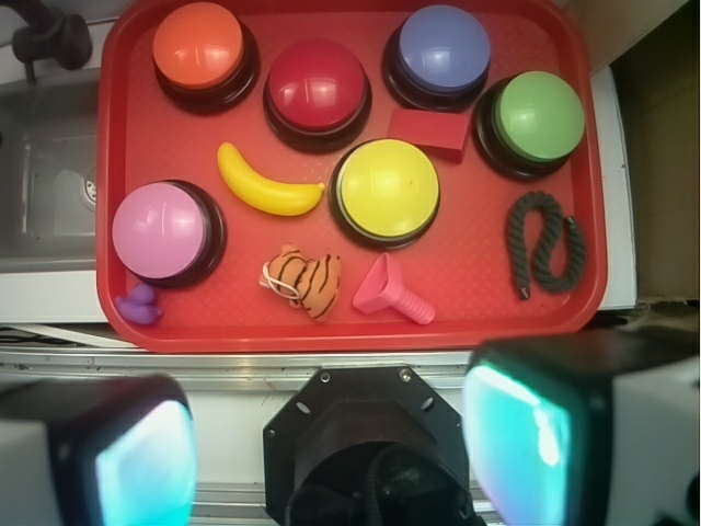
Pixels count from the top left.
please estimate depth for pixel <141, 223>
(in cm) 25.4 centimetres
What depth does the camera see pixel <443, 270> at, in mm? 286 millimetres
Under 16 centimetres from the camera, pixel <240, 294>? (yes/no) no
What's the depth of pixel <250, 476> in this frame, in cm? 27.9 centimetres
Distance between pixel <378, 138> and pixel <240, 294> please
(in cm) 16.6 centimetres
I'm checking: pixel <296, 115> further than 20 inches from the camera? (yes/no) no
